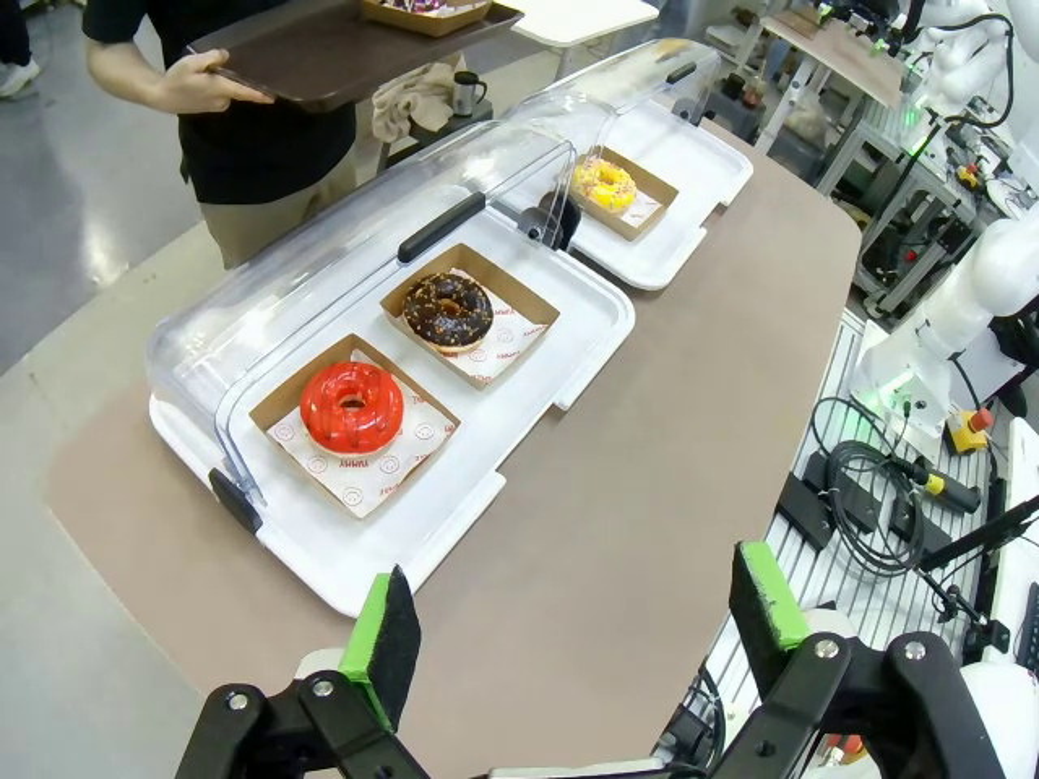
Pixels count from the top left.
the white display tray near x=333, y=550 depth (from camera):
46cm.
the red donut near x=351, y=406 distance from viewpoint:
51cm.
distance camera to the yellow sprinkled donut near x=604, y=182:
77cm.
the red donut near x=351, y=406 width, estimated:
9cm.
